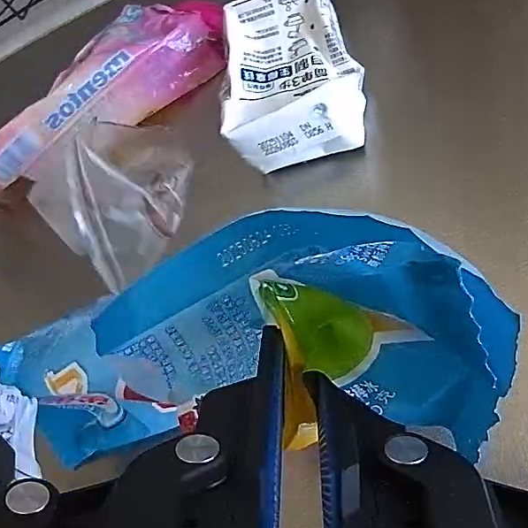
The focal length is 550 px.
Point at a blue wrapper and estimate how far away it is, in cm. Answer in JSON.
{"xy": [114, 374], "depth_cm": 14.0}
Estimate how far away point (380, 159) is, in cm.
20.3
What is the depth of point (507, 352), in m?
0.114
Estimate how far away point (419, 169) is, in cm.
19.6
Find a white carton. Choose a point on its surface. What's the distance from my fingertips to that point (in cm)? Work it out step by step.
Where the fingertips would meet: at (297, 361), depth ≈ 12.9 cm
White carton: at (295, 103), depth ≈ 19.0 cm
Ahead = object depth - fingertip depth = 19.0 - 12.9 = 6.1 cm
Right of the fingertips ≈ 0.0 cm
Down from the fingertips ≈ -7.5 cm
Total distance = √(ahead² + right² + down²) = √(6.1² + 0.0² + (-7.5)²) = 9.7 cm
